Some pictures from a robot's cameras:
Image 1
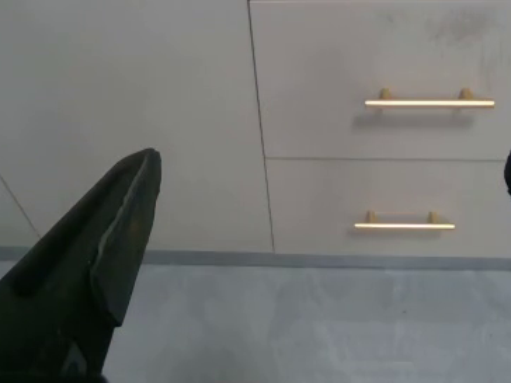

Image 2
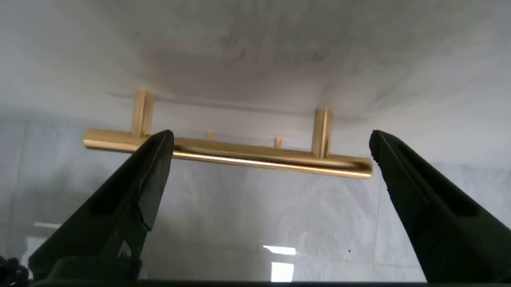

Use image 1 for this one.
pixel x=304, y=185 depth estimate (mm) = 636
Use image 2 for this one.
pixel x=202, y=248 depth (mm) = 579
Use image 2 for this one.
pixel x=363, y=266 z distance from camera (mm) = 582
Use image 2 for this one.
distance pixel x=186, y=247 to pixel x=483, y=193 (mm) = 646
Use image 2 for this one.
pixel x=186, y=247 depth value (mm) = 579
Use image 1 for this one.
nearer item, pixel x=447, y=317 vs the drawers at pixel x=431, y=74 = drawers at pixel x=431, y=74
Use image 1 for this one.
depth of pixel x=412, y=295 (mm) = 756
